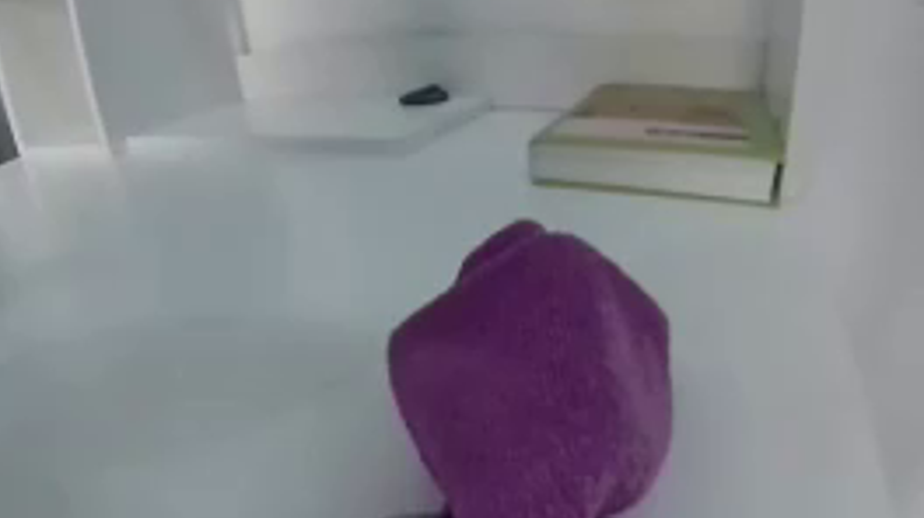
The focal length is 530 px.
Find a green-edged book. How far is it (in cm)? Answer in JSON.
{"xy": [638, 138], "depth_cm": 32.9}
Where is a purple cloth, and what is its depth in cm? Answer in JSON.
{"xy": [530, 379], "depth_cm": 10.1}
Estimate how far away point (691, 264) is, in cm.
24.6
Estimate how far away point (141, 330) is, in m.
0.212
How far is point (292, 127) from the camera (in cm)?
49.3
